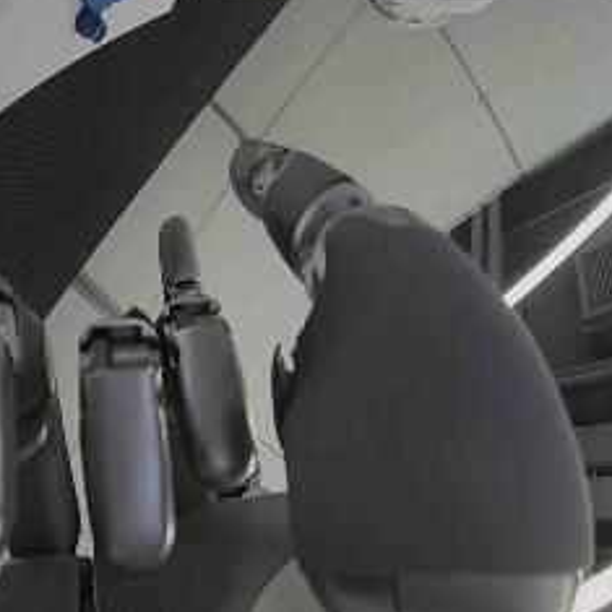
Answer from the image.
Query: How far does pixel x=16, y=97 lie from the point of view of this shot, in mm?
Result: 193 millimeters
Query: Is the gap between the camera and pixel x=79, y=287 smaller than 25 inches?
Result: nope
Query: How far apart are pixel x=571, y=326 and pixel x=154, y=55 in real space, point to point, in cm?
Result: 302.0 centimeters
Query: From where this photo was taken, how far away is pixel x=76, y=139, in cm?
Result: 35.2 centimeters
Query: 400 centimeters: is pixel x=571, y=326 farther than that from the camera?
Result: nope
